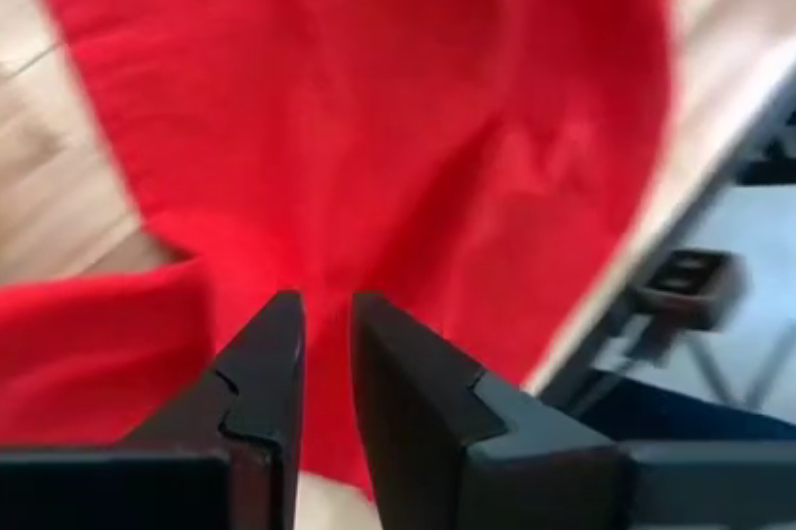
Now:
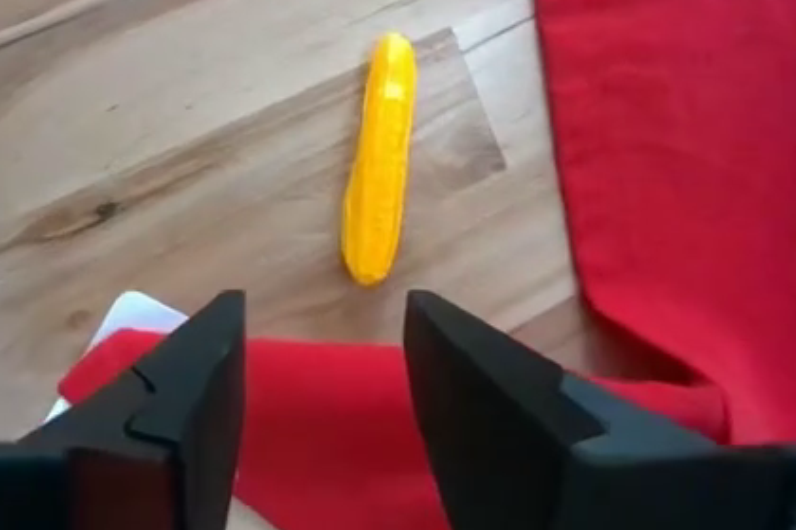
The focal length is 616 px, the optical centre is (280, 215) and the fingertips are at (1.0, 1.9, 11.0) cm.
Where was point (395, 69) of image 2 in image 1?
out of view
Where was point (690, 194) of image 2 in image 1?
[202, 141]
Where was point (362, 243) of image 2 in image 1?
out of view
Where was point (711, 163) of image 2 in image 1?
[209, 119]
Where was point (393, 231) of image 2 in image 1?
out of view
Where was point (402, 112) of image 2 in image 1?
out of view
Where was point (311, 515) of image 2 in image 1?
out of view
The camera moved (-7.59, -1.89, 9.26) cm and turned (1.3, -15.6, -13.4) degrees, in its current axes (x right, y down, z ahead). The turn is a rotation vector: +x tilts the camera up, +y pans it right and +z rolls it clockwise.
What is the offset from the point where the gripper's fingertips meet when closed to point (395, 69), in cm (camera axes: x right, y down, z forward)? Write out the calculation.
In image 1: out of view, so can't triangulate
Depth ≈ 15.9 cm
Right of the camera = (x - centre x) * depth / focal length = (395 - 280) * 15.9 / 616 = 3.0 cm
Down from the camera = (y - centre y) * depth / focal length = (69 - 215) * 15.9 / 616 = -3.8 cm
Offset = (right, down, depth) - fingertips = (3.0, -3.8, 15.9) - (1.0, 1.9, 11.0) = (2.0, -5.7, 4.9) cm
Between the fingers? no
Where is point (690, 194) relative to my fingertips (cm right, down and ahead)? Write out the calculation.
In image 1: (202, 141)
Lens distortion: small
Corrected for the turn = (202, 141) rotated by (-1.3, 15.6, 13.4) degrees = (387, 158)
Parallax in x = 387 - 690 = -303 px
Pixels from centre = 387 - 280 = 107 px
Depth = (focal length * move right - pixels from centre * move ahead) / parallax = (616 * (-7.59) - 107 * 9.26) / (-303) = (-4675.44 - 990.82) / (-303) = -5666.26 / (-303) = 18.7 cm
Right of the camera ≈ 12.6 cm
Down from the camera ≈ -0.7 cm
Offset = (right, down, depth) - fingertips = (12.6, -0.7, 18.7) - (1.0, 1.9, 11.0) = (11.6, -2.6, 7.7) cm
Between the fingers? no
